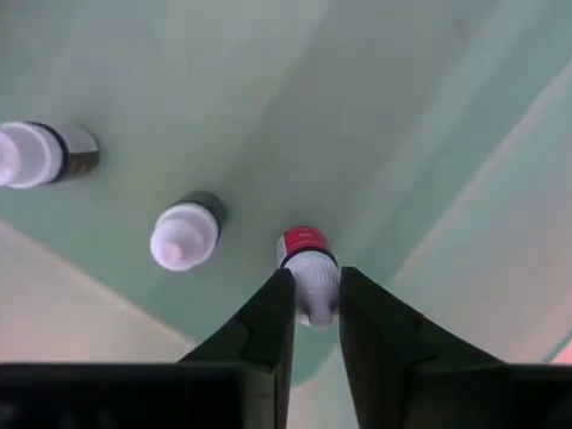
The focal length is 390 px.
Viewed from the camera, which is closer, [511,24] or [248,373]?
[248,373]

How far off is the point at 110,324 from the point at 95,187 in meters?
0.06

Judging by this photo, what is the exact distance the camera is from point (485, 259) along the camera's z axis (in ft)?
0.51

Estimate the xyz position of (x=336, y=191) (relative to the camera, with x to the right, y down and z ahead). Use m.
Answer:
(0.019, -0.009, 0.147)

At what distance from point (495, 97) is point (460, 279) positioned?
0.233 feet

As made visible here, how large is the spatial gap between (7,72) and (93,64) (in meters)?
0.03

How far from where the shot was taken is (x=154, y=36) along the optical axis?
0.437 feet

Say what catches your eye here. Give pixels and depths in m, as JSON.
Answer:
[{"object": "small white-capped bottle", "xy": [185, 235], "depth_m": 0.108}, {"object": "green tray", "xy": [399, 107], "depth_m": 0.142}, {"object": "small red-labelled bottle", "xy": [304, 253], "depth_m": 0.114}]

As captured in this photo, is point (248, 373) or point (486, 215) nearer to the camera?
point (248, 373)

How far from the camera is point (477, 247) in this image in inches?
6.02

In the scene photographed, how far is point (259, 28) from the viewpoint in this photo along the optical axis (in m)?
0.13

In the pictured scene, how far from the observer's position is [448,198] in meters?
0.15

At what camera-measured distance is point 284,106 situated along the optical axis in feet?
0.46

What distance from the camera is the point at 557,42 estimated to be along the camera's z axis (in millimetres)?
139

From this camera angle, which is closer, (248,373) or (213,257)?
(248,373)

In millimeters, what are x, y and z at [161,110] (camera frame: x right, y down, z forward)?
(-45, -37, 138)

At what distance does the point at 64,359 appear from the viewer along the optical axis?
6.09 inches

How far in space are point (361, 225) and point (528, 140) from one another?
70 mm
